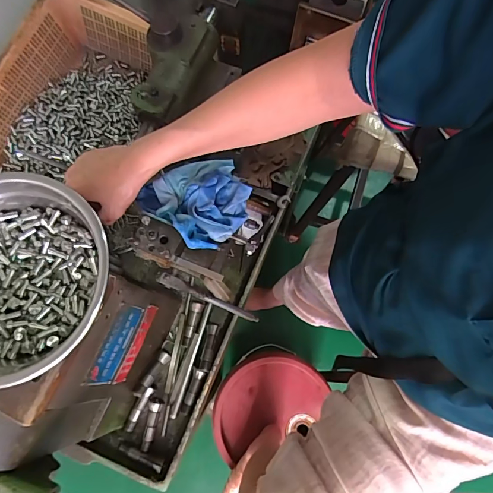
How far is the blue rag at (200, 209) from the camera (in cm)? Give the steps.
Edge pixels: (135, 200), (248, 199)
Real span across the view ≈ 13.2 cm
Span in the image = sqrt((248 - 135)^2 + (200 - 199)^2) = 113 px
Focal length ≈ 350 px
Distance from the camera = focal length * real span / span in the image = 350 * 13.2 / 113 = 40.9 cm
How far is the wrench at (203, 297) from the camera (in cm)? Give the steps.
Edge pixels: (157, 275), (258, 321)
Real span across the view ≈ 16.8 cm
Span in the image = sqrt((258 - 157)^2 + (321 - 275)^2) = 111 px
Distance from the camera = focal length * real span / span in the image = 350 * 16.8 / 111 = 53.0 cm
